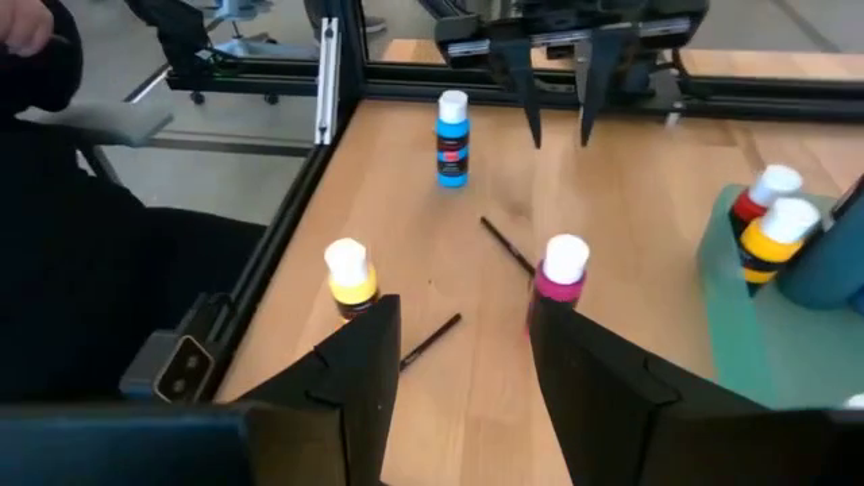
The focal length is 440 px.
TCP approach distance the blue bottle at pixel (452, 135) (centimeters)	34
